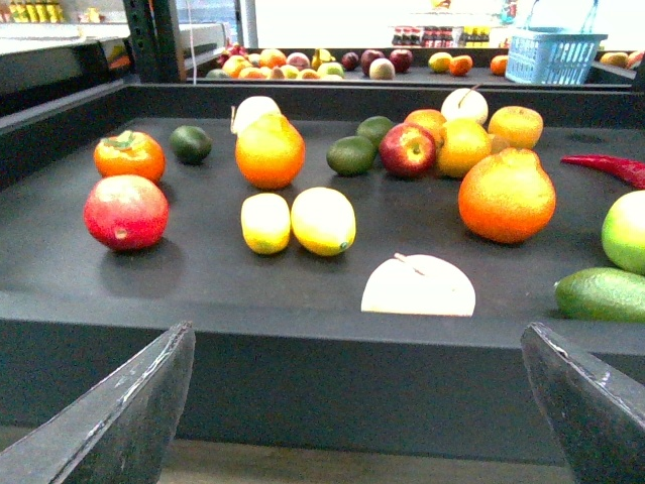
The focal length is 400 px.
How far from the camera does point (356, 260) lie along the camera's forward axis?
1.359 feet

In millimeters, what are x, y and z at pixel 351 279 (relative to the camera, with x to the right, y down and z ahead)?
(28, 36, 386)

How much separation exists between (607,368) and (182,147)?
0.651 m

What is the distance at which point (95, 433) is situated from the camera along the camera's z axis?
63 millimetres

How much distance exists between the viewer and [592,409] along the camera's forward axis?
3.00 inches

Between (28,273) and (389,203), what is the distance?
414 mm

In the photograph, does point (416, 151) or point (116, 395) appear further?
point (416, 151)

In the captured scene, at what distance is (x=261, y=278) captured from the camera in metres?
0.390

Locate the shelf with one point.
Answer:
(302, 392)

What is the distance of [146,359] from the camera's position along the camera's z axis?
8.1cm

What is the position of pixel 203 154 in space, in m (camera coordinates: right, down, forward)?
(-0.194, -0.142, 0.654)

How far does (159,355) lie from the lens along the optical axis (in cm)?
8.2

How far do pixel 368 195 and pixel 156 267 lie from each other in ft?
0.954

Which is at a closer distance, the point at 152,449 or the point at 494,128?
the point at 152,449

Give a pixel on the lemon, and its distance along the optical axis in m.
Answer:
(323,221), 0.396 m

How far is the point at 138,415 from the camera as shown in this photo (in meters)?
0.074

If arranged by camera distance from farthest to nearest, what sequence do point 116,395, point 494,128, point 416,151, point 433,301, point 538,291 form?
1. point 494,128
2. point 416,151
3. point 538,291
4. point 433,301
5. point 116,395

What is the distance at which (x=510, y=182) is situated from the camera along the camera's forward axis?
0.408m

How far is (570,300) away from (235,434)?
0.270 m
